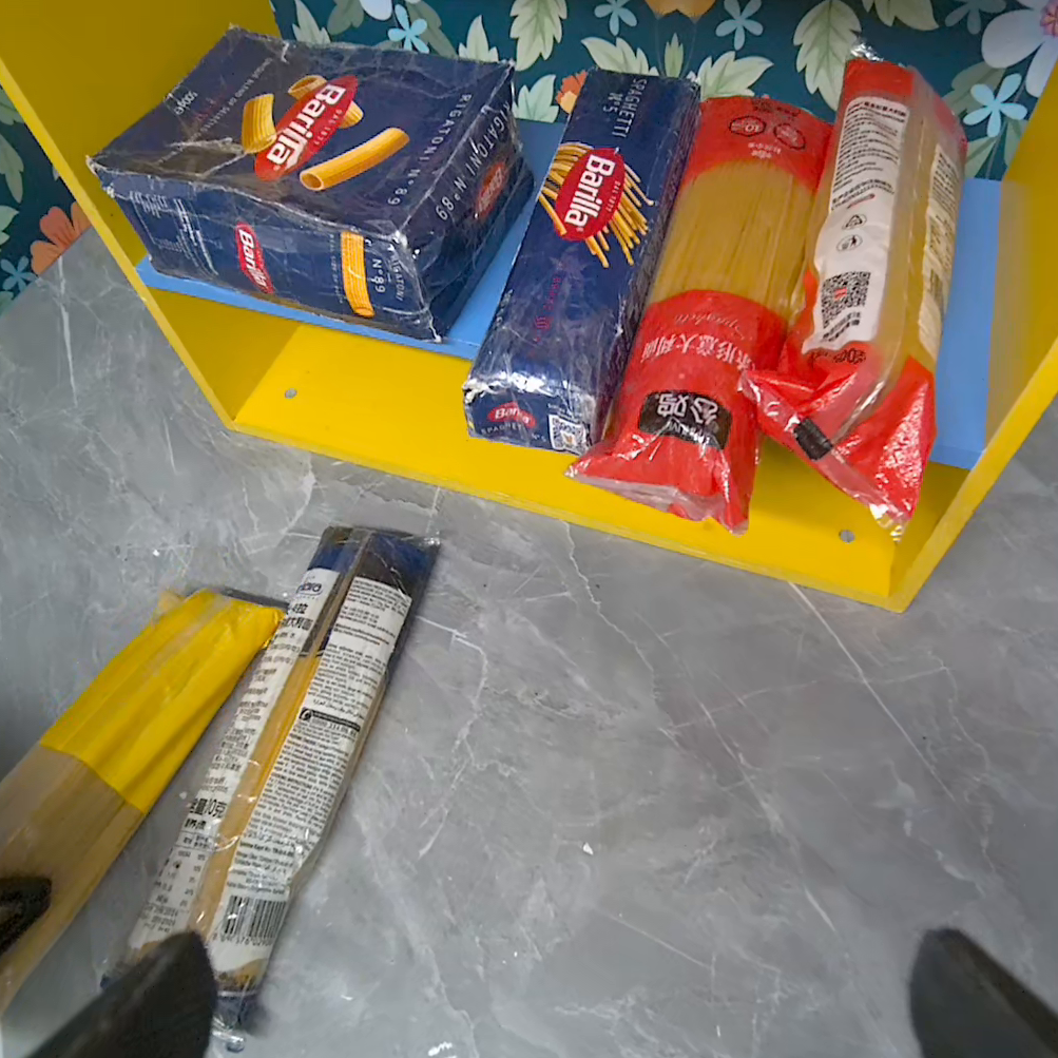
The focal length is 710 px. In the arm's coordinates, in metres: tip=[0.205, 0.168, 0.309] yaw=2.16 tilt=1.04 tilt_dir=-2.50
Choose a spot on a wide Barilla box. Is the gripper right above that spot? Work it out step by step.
Wide Barilla box: pixel (325, 179)
Spot straight below the gripper: (613, 1025)
Gap right in the image ≈ -0.123 m
Gap up in the image ≈ 0.341 m
Image right, in the arm's axes = (cos(yaw), sin(yaw)) = (cos(2.16), sin(2.16)) = (-0.556, 0.831)
Image up, in the arm's axes = (-sin(yaw), cos(yaw)) = (-0.831, -0.556)
Move = gap right * image right + gap up * image up = -0.123 * (-0.556, 0.831) + 0.341 * (-0.831, -0.556) = (-0.215, -0.292) m
Target = tip + move = (0.205, 0.168) + (-0.215, -0.292) = (-0.010, -0.124) m
Distance to move = sqrt((-0.215)^2 + (-0.292)^2) = 0.363 m
Lined up (within 0.02 m)? 0.363 >= 0.02, so no
